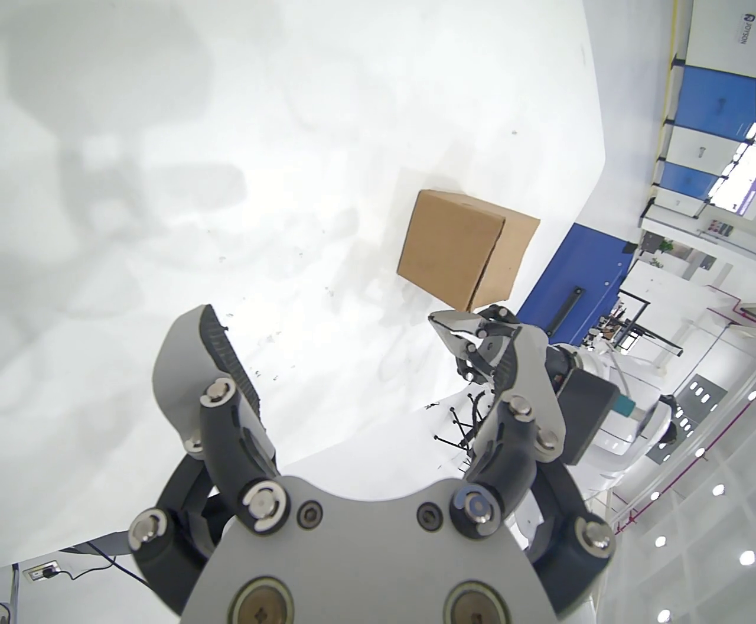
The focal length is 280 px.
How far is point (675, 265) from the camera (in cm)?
538.5
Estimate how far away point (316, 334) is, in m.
0.258
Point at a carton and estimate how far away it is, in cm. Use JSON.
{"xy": [460, 260], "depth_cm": 23.6}
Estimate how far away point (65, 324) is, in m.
0.131
